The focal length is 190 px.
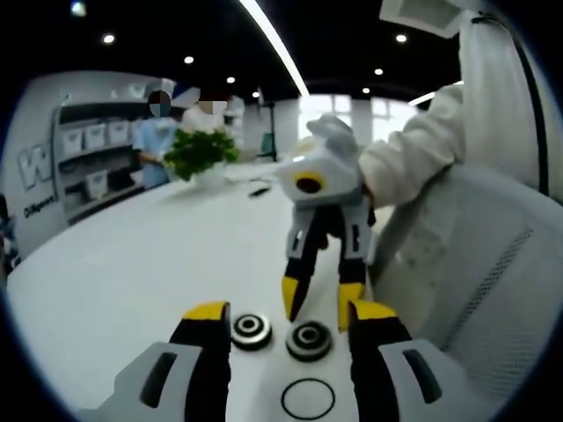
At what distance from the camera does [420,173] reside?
207 mm

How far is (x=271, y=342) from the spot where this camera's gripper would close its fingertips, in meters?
0.084

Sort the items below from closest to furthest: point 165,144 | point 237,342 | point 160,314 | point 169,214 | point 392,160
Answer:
1. point 237,342
2. point 160,314
3. point 392,160
4. point 169,214
5. point 165,144

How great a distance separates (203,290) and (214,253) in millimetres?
101

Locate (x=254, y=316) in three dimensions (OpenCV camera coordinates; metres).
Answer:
(-0.032, 0.104, 0.172)

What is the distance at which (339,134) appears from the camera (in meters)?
0.146

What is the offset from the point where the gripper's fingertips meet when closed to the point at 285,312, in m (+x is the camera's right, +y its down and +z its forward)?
(-0.004, 0.044, 0.065)

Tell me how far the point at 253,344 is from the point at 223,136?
819mm

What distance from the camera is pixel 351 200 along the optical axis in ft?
0.604

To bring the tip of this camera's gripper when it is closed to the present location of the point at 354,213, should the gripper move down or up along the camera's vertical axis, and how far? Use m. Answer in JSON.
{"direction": "up", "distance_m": 0.061}

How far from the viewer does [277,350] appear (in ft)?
0.490

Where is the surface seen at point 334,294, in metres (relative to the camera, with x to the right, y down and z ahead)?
(0.063, 0.103, 0.222)

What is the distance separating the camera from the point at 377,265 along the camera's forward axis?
27.8 cm

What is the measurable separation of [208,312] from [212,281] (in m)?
0.182

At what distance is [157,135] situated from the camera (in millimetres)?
1222

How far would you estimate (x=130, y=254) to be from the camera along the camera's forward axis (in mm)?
301

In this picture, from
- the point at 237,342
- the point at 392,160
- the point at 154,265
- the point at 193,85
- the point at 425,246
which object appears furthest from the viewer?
the point at 193,85

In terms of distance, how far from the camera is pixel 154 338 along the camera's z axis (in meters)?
0.139

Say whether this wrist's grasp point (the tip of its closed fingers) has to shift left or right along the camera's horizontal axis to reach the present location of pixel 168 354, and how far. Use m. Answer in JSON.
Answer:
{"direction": "left", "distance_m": 0.048}

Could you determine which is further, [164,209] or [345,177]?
[164,209]

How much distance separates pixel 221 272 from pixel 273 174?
929 mm

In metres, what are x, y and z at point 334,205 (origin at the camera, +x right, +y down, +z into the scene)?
(0.052, -0.011, 0.196)

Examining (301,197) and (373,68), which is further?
(373,68)

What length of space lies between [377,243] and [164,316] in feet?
1.117

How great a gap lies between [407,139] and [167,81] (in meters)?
3.087

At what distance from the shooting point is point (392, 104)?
3817 millimetres
